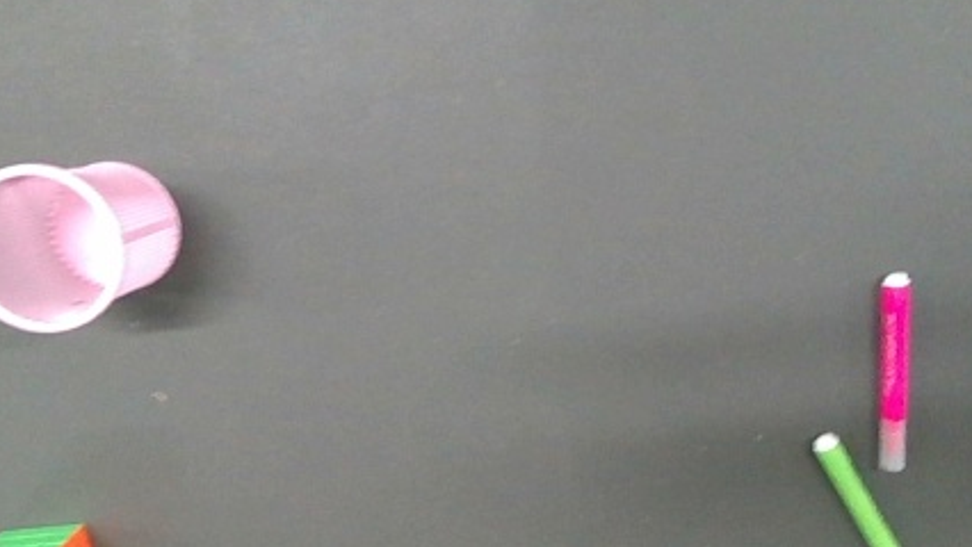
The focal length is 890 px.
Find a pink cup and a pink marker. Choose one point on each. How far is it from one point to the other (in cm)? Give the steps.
Pink cup: pixel (55, 242), depth ~ 54.4 cm
Pink marker: pixel (895, 292), depth ~ 56.1 cm
Offset across the image ~ 52.8 cm
Depth offset = 56.1 - 54.4 = 1.7 cm
Straight-line distance = sqrt(offset across the image**2 + depth offset**2) = sqrt(52.8**2 + 1.7**2) = 52.8 cm
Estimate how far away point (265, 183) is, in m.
0.555
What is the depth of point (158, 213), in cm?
53.6
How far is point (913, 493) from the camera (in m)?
0.604
